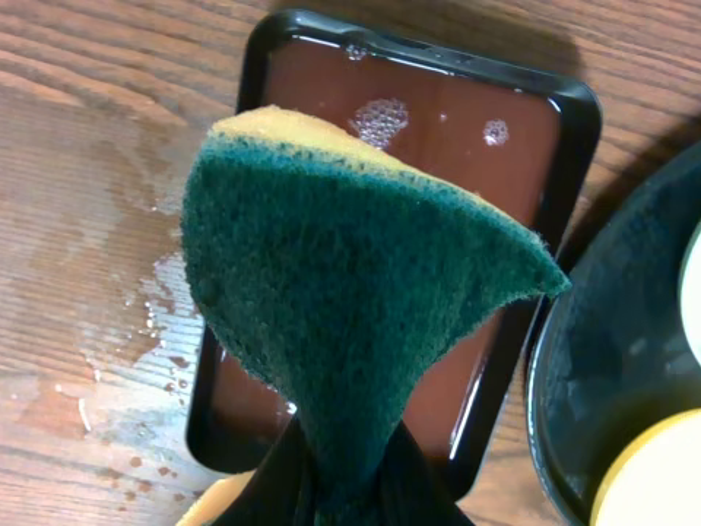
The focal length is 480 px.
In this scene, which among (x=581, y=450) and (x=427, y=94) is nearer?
(x=427, y=94)

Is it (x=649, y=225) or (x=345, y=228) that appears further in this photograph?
(x=649, y=225)

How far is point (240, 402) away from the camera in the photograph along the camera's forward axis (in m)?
0.324

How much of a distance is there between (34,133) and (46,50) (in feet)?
0.158

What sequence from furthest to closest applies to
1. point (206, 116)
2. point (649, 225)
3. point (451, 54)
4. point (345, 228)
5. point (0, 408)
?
point (0, 408)
point (649, 225)
point (206, 116)
point (451, 54)
point (345, 228)

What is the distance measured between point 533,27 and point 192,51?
19.6 centimetres

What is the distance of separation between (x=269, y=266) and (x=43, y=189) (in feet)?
0.935

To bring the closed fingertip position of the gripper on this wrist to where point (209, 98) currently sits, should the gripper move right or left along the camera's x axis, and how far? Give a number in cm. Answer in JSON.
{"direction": "left", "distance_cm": 8.1}

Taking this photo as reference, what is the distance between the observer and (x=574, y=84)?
24.4 centimetres

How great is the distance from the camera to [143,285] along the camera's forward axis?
0.306 m

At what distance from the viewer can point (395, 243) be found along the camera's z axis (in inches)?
2.58

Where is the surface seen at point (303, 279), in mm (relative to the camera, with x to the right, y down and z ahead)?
(-7, 2, 67)

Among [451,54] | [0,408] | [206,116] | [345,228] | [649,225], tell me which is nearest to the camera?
[345,228]

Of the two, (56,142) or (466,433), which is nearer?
(56,142)

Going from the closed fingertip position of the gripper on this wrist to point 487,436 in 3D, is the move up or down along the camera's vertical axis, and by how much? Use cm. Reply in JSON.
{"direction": "down", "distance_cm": 7.8}

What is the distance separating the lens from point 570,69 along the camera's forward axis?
279 millimetres

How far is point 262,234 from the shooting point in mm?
67

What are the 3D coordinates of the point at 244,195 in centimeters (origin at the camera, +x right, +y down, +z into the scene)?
(-1.5, -1.0, 6.6)

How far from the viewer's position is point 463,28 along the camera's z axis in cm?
27.1

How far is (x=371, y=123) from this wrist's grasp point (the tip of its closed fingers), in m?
0.215

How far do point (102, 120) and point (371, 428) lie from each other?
0.277 metres

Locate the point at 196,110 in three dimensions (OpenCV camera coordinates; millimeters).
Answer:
(-91, -90, 278)

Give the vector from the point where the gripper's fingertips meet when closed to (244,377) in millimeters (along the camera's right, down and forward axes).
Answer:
(-70, 44, 224)

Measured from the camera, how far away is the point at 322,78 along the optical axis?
10.55 inches

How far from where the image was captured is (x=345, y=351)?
0.068 metres

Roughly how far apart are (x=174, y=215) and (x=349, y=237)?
0.256 metres

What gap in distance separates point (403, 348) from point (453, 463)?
0.991 feet
